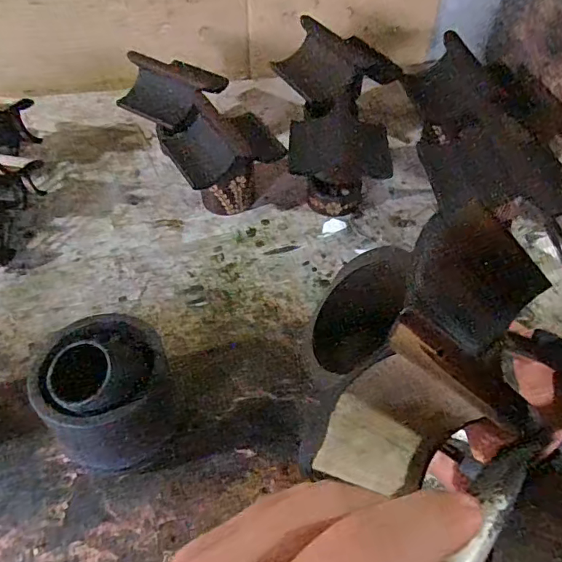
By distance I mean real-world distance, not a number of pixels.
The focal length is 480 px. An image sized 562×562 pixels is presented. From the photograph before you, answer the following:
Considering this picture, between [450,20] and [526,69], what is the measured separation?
0.172m

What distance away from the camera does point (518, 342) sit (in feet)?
0.826

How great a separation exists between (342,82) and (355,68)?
0.026 meters

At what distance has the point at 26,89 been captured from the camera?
2.666ft

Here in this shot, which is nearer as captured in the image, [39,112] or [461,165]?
[461,165]

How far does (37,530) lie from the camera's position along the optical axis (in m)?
0.396

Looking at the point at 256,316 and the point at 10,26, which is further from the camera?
the point at 10,26

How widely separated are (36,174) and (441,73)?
57.6 cm

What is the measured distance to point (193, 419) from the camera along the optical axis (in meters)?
0.453

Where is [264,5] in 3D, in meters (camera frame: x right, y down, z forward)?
(-0.025, -0.430, 0.753)

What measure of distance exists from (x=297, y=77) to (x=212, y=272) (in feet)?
0.977

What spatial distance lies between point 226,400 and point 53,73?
0.650m

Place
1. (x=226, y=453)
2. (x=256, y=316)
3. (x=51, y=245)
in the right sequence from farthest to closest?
(x=51, y=245) → (x=256, y=316) → (x=226, y=453)

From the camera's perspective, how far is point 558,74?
0.668 metres

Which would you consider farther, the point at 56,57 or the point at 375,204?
the point at 56,57

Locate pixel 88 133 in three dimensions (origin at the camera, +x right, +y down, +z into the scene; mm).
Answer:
(-298, -227, 746)

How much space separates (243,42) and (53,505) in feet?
2.340

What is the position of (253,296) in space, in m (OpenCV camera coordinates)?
(-0.032, 0.018, 0.559)

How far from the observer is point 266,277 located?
0.576 m

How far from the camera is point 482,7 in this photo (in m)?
0.801

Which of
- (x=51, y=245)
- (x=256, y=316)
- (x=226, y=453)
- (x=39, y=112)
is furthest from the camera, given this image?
(x=39, y=112)

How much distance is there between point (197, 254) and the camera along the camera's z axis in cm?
59.8

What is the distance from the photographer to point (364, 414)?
21.4cm
